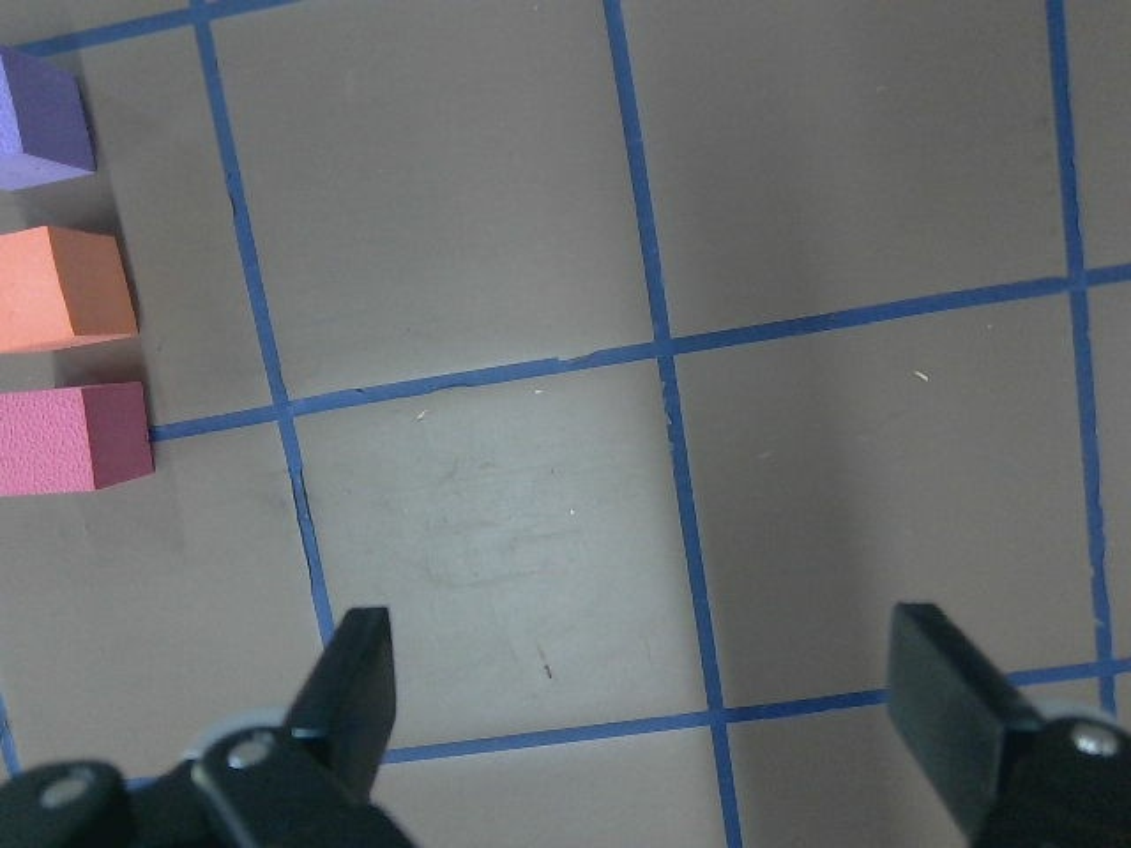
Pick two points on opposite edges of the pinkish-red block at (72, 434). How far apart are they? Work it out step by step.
Real size ≈ 5.6 cm
Endpoints: (68, 389), (77, 490)
Size in pixels = √((77 − 68)² + (490 − 389)²) = 101 px
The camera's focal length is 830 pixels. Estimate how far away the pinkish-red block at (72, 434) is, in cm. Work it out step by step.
Distance from the camera = focal length × real size ÷ size in pixels = 830 × 5.6 ÷ 101 = 46.0 cm
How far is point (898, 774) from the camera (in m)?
0.525
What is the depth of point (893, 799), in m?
0.527
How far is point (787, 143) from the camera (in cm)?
47.4
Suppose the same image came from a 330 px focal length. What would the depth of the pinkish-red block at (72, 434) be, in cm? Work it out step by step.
Distance from the camera = focal length × real size ÷ size in pixels = 330 × 5.6 ÷ 101 = 18.3 cm
